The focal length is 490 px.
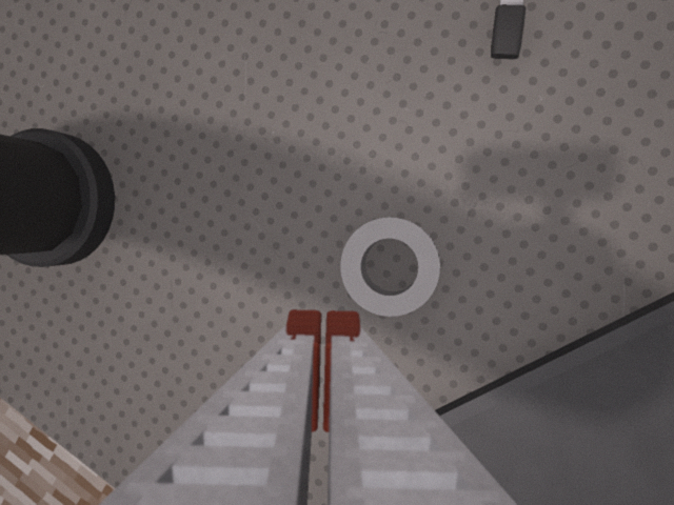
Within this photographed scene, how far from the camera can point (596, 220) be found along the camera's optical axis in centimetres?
26.7

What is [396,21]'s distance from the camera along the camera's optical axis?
284 millimetres

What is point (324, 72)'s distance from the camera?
0.965 ft

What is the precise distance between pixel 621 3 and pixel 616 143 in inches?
2.88

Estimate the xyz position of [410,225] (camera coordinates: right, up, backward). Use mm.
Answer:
(40, 15, -269)

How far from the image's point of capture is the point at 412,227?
0.269 meters

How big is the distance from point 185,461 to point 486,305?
250 millimetres

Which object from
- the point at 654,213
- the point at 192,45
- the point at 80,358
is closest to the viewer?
the point at 654,213

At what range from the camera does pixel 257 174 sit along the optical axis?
30.6 cm

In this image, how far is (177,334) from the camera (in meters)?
0.323

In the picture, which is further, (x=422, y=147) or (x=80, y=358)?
(x=80, y=358)

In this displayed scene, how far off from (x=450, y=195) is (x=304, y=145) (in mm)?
92

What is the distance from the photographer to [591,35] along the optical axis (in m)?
0.263

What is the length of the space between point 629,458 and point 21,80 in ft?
1.459

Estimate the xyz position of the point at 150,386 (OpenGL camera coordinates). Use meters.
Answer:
(-0.125, -0.090, -0.329)

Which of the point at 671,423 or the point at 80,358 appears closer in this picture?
the point at 671,423

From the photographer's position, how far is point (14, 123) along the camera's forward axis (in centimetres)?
34.1

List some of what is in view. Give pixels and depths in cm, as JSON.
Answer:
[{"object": "plug", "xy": [508, 29], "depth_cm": 26.4}]
